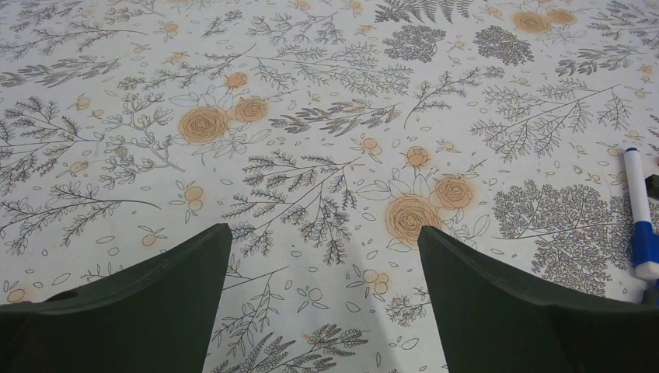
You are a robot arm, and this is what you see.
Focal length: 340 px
> Check if the spot at (199,67) is closer to camera than the spot at (642,34).
A: Yes
B: No
A
> Check if the spot at (400,292) is closer to camera than the spot at (555,333).
A: Yes
B: No
B
> Check if the spot at (351,337) is closer to camera than the spot at (78,226).
A: No
B: Yes
B
> How far are the spot at (400,292) and the spot at (642,34) from each other?
A: 27.2 centimeters
B: 40.0 centimeters
B
> Find the distance between the spot at (361,245) and the camera.
A: 12.2 centimeters
B: 6.6 centimeters
C: 22.4 centimeters
C
> how far between the spot at (361,245) and the spot at (555,333)
A: 16.4 centimeters
B: 24.4 centimeters
C: 7.4 centimeters
D: 11.0 centimeters
A
> Distance from the spot at (199,67) to the spot at (351,337)?
A: 43.6 centimeters
B: 71.8 centimeters
C: 26.4 centimeters
C
